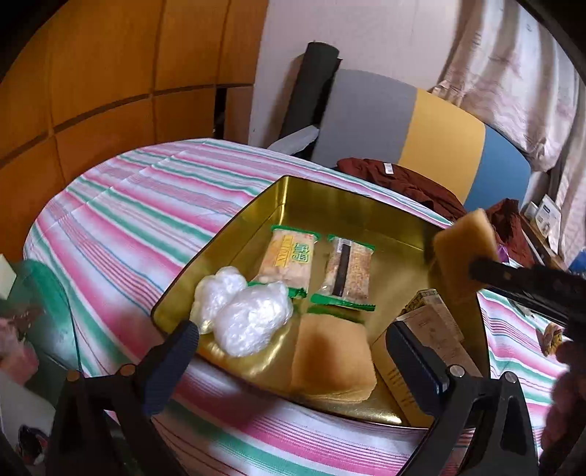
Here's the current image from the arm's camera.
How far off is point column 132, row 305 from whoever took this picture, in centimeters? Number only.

18

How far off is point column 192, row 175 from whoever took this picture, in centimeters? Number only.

40

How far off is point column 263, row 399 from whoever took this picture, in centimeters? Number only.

15

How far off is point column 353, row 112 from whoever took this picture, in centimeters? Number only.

81

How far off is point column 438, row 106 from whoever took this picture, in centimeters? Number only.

66

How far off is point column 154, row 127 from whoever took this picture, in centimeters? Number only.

60

